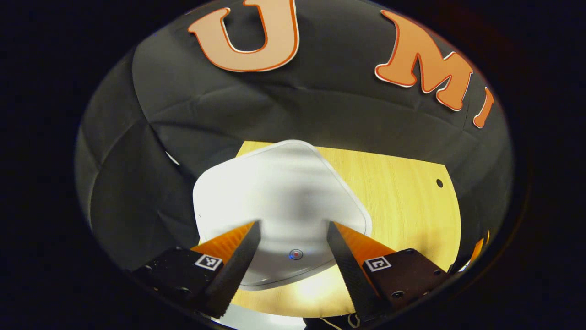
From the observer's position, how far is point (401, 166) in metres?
0.537

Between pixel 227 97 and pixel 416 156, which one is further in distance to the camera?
pixel 416 156

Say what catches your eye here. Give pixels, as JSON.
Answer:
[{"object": "bin lid", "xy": [279, 201]}]

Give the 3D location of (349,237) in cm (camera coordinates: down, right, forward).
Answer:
(7.4, 5.4, 11.5)

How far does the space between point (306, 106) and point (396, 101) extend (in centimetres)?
27.4

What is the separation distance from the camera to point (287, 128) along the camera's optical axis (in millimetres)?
495

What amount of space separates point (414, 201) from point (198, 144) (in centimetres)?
98.0

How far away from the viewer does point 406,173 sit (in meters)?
0.515

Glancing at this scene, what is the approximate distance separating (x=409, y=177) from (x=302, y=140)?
0.516m

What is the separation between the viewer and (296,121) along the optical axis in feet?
1.506

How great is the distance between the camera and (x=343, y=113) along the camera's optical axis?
15.52 inches

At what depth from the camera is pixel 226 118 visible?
460 millimetres

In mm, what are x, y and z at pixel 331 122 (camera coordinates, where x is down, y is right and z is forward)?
(-165, 127, 443)

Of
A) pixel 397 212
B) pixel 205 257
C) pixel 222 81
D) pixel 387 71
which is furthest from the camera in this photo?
pixel 397 212

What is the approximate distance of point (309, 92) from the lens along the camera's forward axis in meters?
0.348

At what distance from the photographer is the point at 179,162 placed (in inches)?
24.05

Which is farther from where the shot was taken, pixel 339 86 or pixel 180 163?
pixel 180 163

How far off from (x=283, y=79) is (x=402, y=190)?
0.615 m
